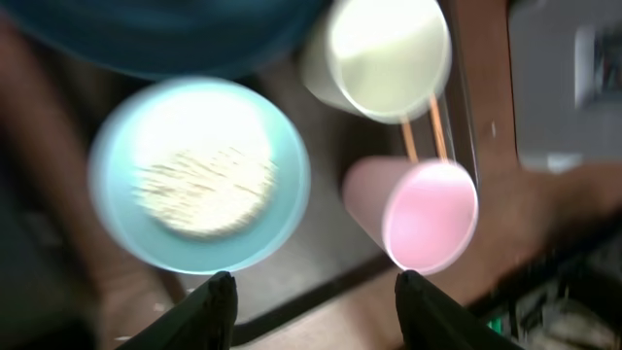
Let me know whether the spot at pixel column 49, row 229 is farther from the camera than 4 inches.
A. No B. Yes
=> B
Please compute the straight-line distance between the spot at pixel column 226, row 279 and the spot at pixel column 67, row 192.
A. 7 inches B. 15 inches
=> A
how far the spot at pixel column 442, row 268 from the spot at pixel column 49, row 229
A. 3 inches B. 8 inches C. 14 inches D. 5 inches
=> C
